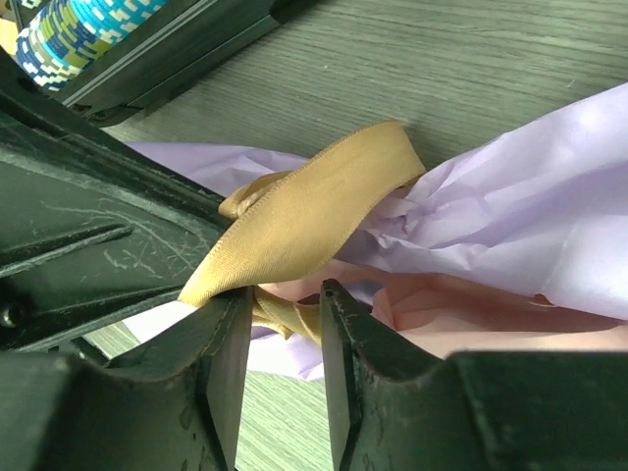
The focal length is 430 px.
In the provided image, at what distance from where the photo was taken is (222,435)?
0.090 meters

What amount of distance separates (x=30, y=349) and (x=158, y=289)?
1.50 inches

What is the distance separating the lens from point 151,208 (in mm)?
106

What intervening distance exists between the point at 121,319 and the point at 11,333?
0.032 m

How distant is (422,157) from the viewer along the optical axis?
196 mm

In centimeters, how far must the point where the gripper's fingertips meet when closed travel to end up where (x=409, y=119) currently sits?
10.1

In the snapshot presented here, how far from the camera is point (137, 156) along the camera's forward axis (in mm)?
115

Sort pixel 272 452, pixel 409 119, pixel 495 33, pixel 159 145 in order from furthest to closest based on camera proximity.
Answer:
pixel 272 452
pixel 159 145
pixel 409 119
pixel 495 33

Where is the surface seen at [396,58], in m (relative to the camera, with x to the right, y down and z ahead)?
(0.038, -0.081, 0.197)

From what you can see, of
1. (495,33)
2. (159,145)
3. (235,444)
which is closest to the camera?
(235,444)

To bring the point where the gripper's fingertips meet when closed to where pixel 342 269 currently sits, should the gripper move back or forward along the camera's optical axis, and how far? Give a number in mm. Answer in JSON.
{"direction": "forward", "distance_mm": 20}

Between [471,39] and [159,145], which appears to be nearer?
[471,39]

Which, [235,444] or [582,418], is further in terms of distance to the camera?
[235,444]

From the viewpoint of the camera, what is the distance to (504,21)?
0.573 feet

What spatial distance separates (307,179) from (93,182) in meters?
0.058

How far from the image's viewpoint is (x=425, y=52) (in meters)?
0.190

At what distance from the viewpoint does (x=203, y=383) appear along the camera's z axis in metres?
0.071

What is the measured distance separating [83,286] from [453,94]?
16.3 centimetres

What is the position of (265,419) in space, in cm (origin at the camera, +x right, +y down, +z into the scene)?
(-3.0, 11.3, 25.8)

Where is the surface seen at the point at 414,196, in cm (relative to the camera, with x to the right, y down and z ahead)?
(3.7, -1.4, 15.8)

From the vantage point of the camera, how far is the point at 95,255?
113 millimetres

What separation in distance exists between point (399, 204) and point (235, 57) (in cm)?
14.4

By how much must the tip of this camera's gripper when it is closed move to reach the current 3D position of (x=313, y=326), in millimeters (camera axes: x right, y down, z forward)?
(10, 15, 3)

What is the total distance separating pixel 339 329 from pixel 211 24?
0.164m

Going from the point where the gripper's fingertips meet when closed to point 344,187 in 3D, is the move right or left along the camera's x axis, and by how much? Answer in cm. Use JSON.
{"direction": "right", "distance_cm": 2.0}

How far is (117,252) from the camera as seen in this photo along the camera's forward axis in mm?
113
